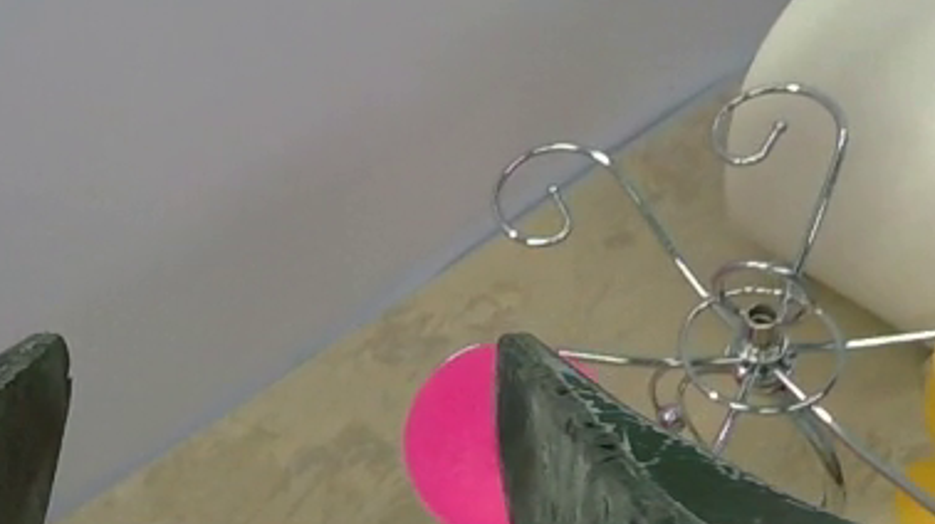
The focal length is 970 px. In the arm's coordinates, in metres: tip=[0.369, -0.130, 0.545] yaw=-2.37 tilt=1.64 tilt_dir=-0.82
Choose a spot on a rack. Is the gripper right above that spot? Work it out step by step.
Rack: pixel (785, 352)
Spot straight below the gripper: below the image
Error right in the image ≈ 0.126 m
Error up in the image ≈ 0.123 m
Image right, in the arm's axes = (cos(yaw), sin(yaw)) = (cos(-2.37), sin(-2.37)) = (-0.717, -0.697)
Image up, in the arm's axes = (-sin(yaw), cos(yaw)) = (0.697, -0.717)
Move = error right · image right + error up · image up = 0.126 · (-0.717, -0.697) + 0.123 · (0.697, -0.717) = (-0.005, -0.176) m
Goal = tip + move = (0.369, -0.130) + (-0.005, -0.176) = (0.364, -0.306) m
Distance to move = √((-0.005)² + (-0.176)²) = 0.176 m
Lined up (within 0.02 m)? 0.176 ≥ 0.02, so no
